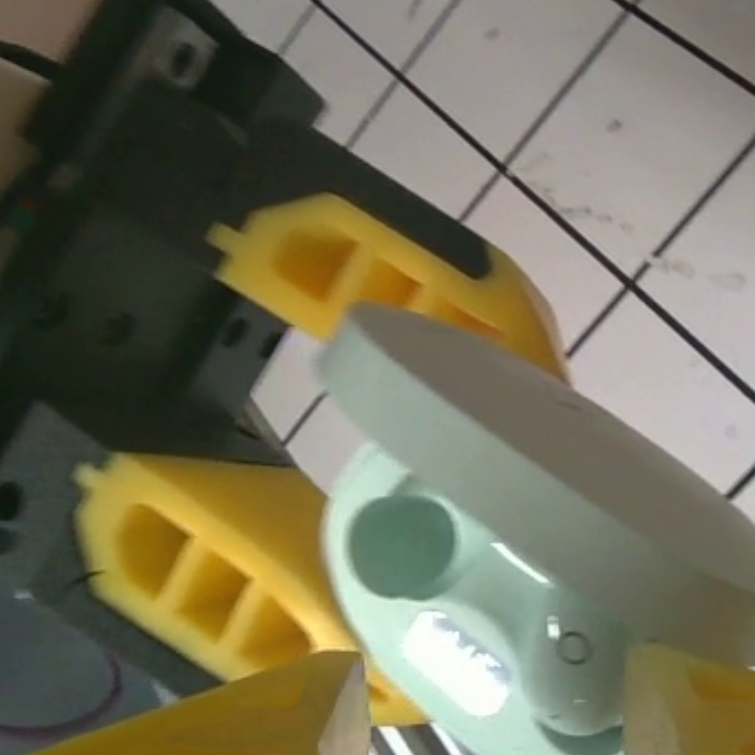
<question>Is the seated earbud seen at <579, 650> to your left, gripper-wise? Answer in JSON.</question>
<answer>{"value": false}</answer>
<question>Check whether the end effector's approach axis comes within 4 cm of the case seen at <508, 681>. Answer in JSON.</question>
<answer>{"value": true}</answer>
